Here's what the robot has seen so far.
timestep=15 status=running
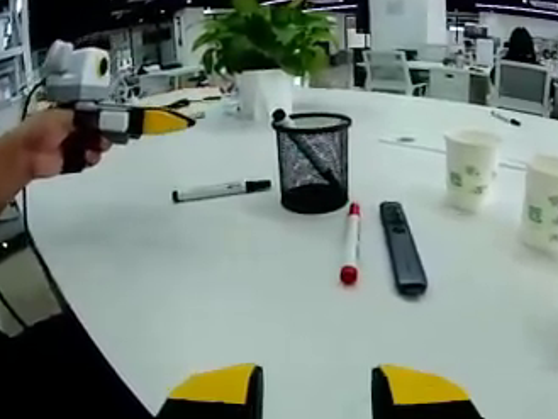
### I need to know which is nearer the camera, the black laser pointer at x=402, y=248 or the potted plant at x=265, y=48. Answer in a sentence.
The black laser pointer is closest.

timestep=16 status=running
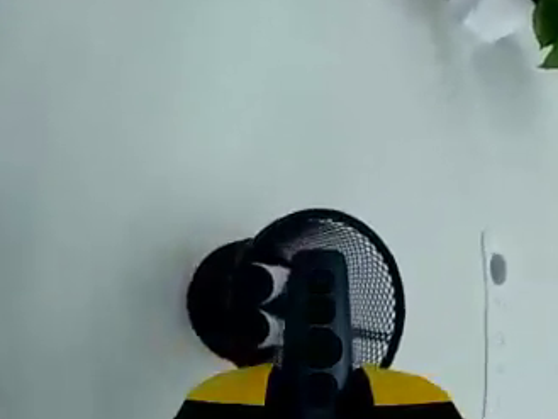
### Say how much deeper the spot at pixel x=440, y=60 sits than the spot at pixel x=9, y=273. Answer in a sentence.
I'd say 23 cm.

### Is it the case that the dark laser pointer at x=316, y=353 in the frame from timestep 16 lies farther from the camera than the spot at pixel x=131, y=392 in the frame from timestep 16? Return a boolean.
False

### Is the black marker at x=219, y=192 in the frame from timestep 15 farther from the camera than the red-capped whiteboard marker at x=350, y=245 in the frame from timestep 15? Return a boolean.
True

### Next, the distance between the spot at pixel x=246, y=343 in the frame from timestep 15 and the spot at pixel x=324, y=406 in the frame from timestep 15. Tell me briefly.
roughly 7 cm

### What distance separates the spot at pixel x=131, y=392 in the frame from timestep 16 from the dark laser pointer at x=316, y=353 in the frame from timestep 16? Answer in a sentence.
The distance is about 15 cm.

